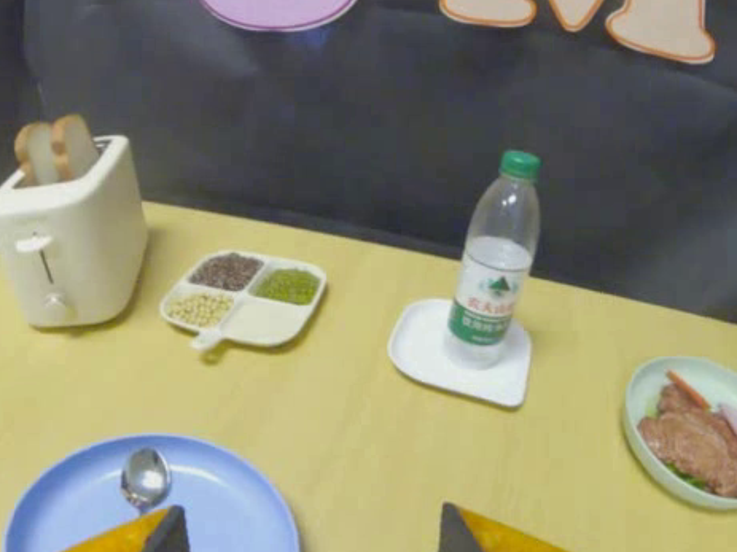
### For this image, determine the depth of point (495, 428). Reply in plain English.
The camera sees point (495, 428) at a depth of 42.4 centimetres.

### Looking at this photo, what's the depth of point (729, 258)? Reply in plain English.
The camera is separated from point (729, 258) by 58.6 centimetres.

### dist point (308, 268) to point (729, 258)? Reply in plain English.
The real-world distance between point (308, 268) and point (729, 258) is approximately 56.5 centimetres.

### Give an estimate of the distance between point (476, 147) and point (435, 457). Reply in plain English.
The real-world distance between point (476, 147) and point (435, 457) is approximately 44.2 centimetres.

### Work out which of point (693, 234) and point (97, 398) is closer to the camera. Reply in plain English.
Between point (693, 234) and point (97, 398), the one more in the foreground is point (97, 398).

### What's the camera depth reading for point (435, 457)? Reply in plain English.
The camera sees point (435, 457) at a depth of 39.4 centimetres.

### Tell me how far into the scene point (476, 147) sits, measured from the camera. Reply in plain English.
From where the picture was taken, point (476, 147) is about 64.2 centimetres away.

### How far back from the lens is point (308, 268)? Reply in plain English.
Along the camera's viewing axis, point (308, 268) is 61.2 centimetres out.

